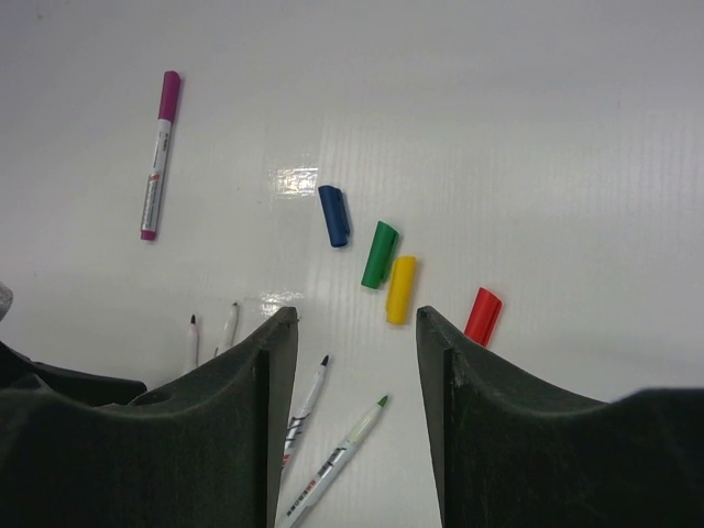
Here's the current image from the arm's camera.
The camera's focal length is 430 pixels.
- In a horizontally flipped, selfie-style version of this photo, is the red-ended pen at (172, 81) on the left or right?
- Right.
- Taking error as where the robot ended minus where it should be, in image x increasing rightward: if it should be at the blue pen at (331, 195) but ended at the red-ended pen at (172, 81), is the error positive or negative?
- Negative.
- Ranking the objects by how close they appear to the image's bottom edge, closest first, does the red-ended pen at (172, 81) rank above the blue pen at (331, 195)?
- No.
